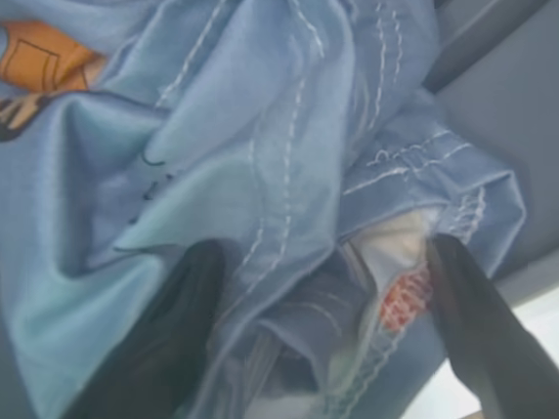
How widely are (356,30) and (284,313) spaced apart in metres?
0.060

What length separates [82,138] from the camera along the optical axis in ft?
0.322

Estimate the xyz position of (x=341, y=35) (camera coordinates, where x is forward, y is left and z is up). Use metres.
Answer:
(0.093, -0.012, 0.034)

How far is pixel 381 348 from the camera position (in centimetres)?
9.2

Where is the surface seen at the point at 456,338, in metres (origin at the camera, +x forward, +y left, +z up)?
(0.081, -0.031, -0.023)

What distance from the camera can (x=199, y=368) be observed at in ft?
0.291

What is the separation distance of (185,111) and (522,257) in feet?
0.240

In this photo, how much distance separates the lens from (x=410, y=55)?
0.105 meters

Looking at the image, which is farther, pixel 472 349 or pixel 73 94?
pixel 73 94

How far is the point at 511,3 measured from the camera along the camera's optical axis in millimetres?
106

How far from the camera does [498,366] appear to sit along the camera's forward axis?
2.72 inches

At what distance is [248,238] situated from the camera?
3.82 inches

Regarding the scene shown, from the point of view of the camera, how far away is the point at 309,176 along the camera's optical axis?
0.094 metres

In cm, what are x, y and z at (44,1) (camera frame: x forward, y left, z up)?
(10.3, 4.9, 4.3)

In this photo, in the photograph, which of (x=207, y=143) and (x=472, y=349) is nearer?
(x=472, y=349)

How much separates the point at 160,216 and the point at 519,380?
2.73 inches

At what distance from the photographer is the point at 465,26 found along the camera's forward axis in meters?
0.114

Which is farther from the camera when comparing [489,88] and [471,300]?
[489,88]

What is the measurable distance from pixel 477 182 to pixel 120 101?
7.4 cm

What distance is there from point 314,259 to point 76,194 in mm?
47

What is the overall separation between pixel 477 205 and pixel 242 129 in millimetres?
50
